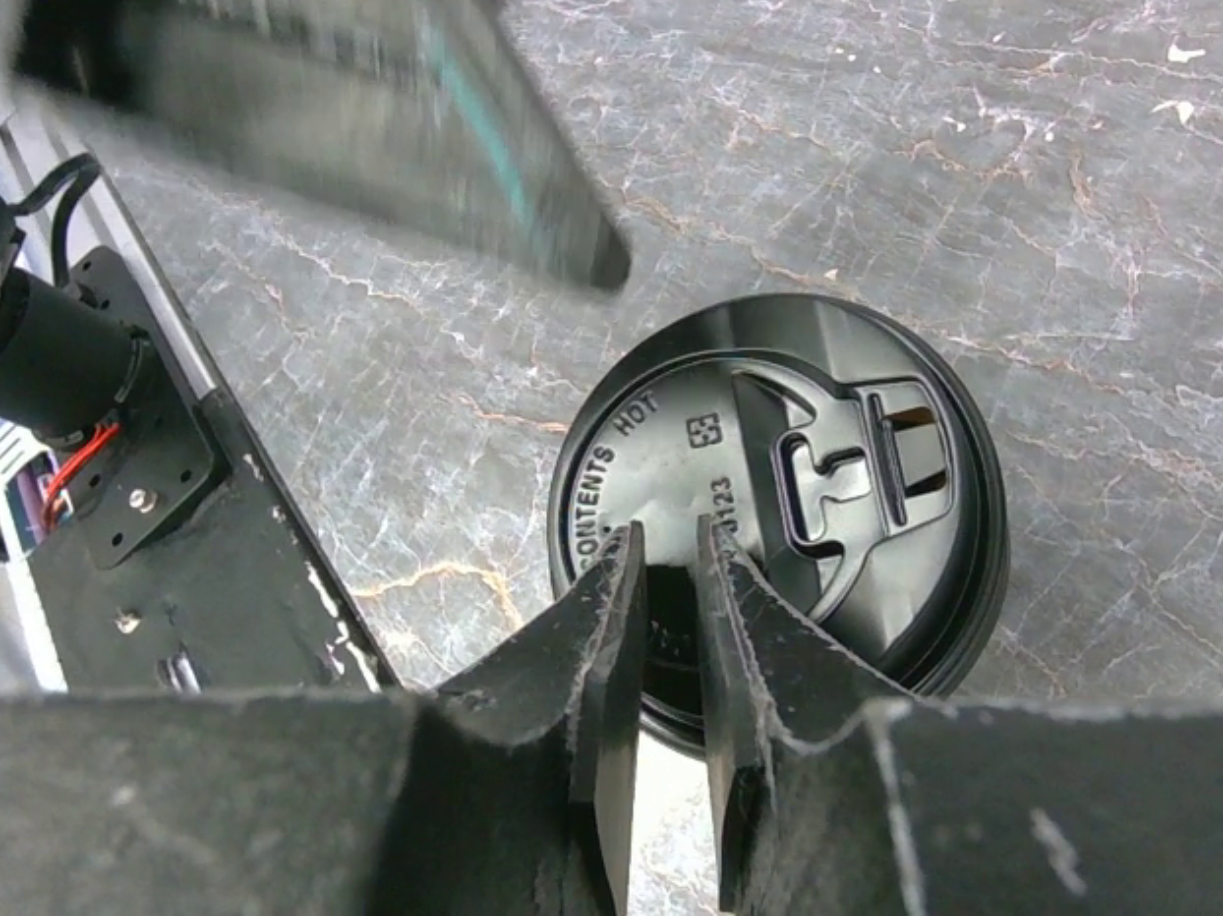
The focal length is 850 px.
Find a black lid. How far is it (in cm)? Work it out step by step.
Pixel: (775, 496)
Opposite edges: (548, 569), (995, 459)
Apparent size = sqrt((995 - 548)^2 + (569 - 459)^2) = 460 px
True size ≈ 8.3 cm
Distance = focal length * true size / apparent size = 850 * 8.3 / 460 = 15.3 cm
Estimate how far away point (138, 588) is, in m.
0.357
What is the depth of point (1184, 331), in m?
0.257
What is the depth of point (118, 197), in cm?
49.5
